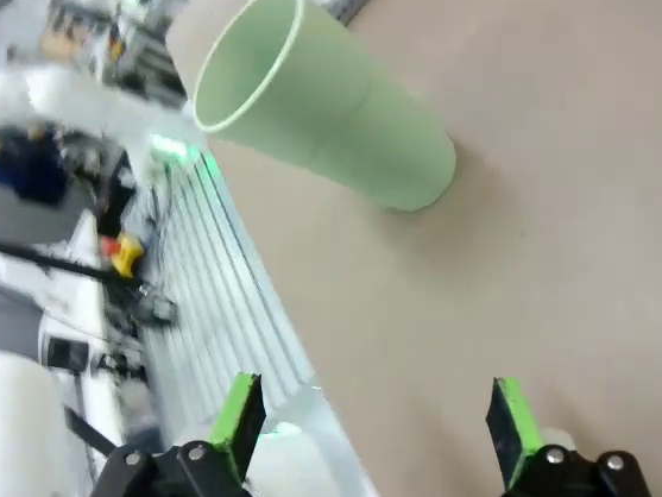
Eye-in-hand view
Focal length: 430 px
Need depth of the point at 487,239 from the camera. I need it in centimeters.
25.0 centimeters.

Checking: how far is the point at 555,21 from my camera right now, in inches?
9.1 inches.

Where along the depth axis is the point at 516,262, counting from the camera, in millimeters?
233 millimeters.

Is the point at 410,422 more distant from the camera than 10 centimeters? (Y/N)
Y.

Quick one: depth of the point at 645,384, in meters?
0.161 meters.

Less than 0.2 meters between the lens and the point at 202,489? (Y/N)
Y.

